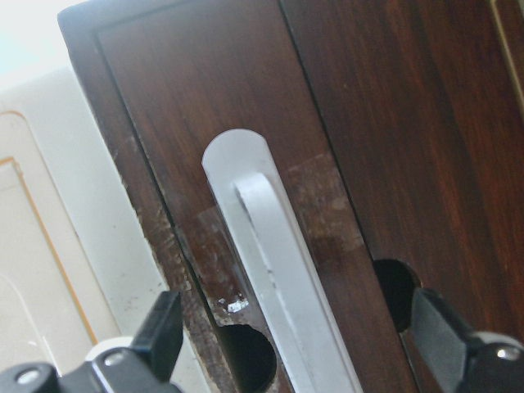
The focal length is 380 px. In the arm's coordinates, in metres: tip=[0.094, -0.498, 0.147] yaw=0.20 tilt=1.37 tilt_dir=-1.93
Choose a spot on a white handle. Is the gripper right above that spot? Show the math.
White handle: pixel (278, 271)
Where the gripper would land: (314, 280)
Gap right in the picture: about -0.005 m
Gap up in the picture: about 0.020 m
Picture right, in the arm's axes = (cos(yaw), sin(yaw)) = (cos(0.20), sin(0.20)) = (0.980, 0.199)
Picture up, in the arm's axes = (-sin(yaw), cos(yaw)) = (-0.199, 0.980)
Move = gap right * picture right + gap up * picture up = -0.005 * (0.980, 0.199) + 0.020 * (-0.199, 0.980) = (-0.009, 0.019) m
New position = tip + move = (0.094, -0.498) + (-0.009, 0.019) = (0.085, -0.479) m
Length of the move = sqrt((-0.009)^2 + 0.019^2) = 0.021 m
Lined up (within 0.02 m)? 0.021 >= 0.02, so no
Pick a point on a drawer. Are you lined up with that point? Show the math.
Drawer: pixel (368, 123)
Where the gripper would land: (314, 280)
Gap right in the picture: about -0.057 m, ignoring height (the point only appears right of the landing spot because of the viewpoint)
Gap up in the picture: about 0.007 m
Picture right, in the arm's axes = (cos(yaw), sin(yaw)) = (cos(0.20), sin(0.20)) = (0.980, 0.199)
Picture up, in the arm's axes = (-sin(yaw), cos(yaw)) = (-0.199, 0.980)
Move = gap right * picture right + gap up * picture up = -0.057 * (0.980, 0.199) + 0.007 * (-0.199, 0.980) = (-0.057, -0.004) m
New position = tip + move = (0.094, -0.498) + (-0.057, -0.004) = (0.037, -0.502) m
Length of the move = sqrt((-0.057)^2 + (-0.004)^2) = 0.057 m
Lined up (within 0.02 m)? 0.057 >= 0.02, so no
